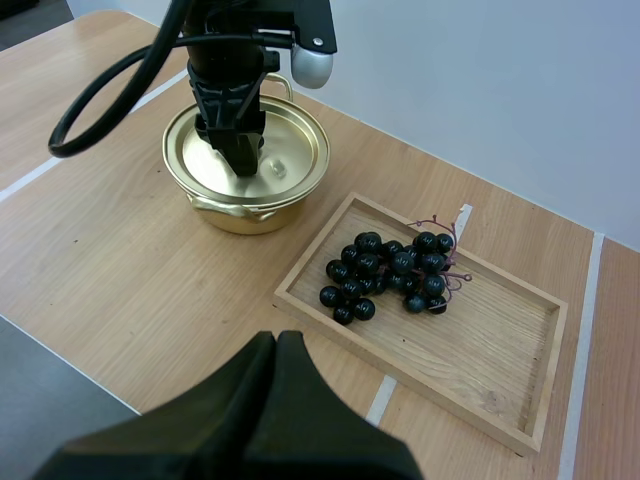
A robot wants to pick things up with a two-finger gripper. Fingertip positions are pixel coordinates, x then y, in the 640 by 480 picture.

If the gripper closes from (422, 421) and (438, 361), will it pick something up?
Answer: Yes

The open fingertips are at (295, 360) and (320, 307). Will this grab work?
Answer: No

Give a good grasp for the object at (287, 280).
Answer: [[401, 394], [411, 357]]

